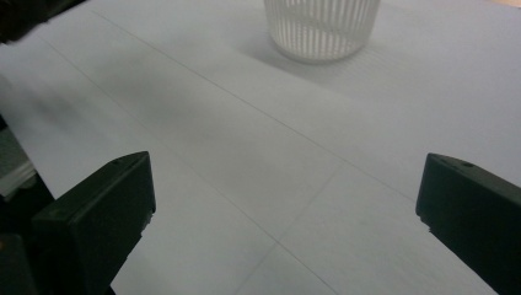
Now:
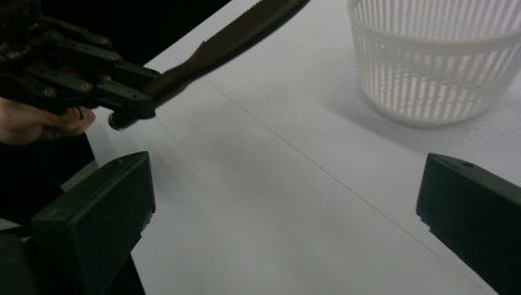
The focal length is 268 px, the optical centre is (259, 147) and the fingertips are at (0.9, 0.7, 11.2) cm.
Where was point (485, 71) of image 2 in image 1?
[354, 22]
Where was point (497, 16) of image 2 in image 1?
out of view
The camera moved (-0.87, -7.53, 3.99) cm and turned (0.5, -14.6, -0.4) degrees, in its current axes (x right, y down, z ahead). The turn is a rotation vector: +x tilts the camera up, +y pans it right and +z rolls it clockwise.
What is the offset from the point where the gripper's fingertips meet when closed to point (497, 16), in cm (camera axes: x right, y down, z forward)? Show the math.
In image 1: out of view, so can't triangulate
Depth: about 21.2 cm
Right of the camera = (x - centre x) * depth / focal length = (497 - 259) * 21.2 / 268 = 18.8 cm
Down from the camera = (y - centre y) * depth / focal length = (16 - 147) * 21.2 / 268 = -10.4 cm
From the fingertips = (right, down, depth) - fingertips = (18.8, -10.4, 21.2) - (0.9, 0.7, 11.2) = (17.9, -11.1, 10.0) cm
If I closed now, would that point be between the fingertips? no
